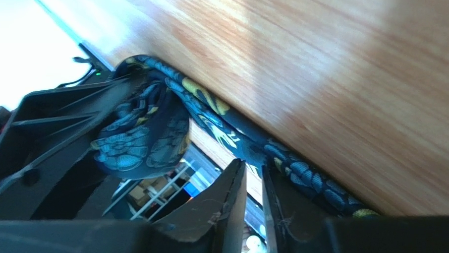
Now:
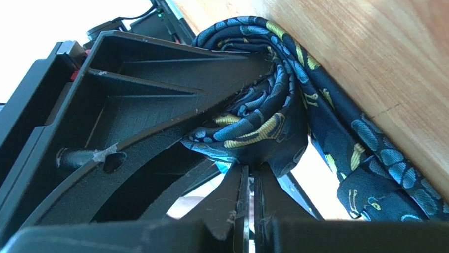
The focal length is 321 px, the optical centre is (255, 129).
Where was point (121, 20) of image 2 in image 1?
[63, 85]
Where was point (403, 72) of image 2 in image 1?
[195, 70]
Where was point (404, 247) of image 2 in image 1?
on the gripper
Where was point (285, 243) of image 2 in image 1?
on the gripper
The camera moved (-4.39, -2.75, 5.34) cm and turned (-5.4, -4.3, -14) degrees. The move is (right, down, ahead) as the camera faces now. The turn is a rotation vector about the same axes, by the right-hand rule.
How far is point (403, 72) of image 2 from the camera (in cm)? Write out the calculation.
Same point in image 1: (195, 70)
Lens distortion: small
Corrected for the turn = (195, 70) rotated by (5.4, 4.3, 14) degrees = (238, 29)
Parallax in x = 238 - 403 = -165 px
Pixels from centre = 238 - 255 = -17 px
Depth = (focal length · move right - pixels from centre · move ahead) / parallax = (321 · (-4.39) - (-17) · 5.34) / (-165) = (-1409.19 - (-90.78)) / (-165) = -1318.41 / (-165) = 8.0 cm
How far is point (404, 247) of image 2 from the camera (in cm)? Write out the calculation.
Same point in image 1: it moves with the camera, so can't triangulate
Depth by eye ≈ 3.2 cm
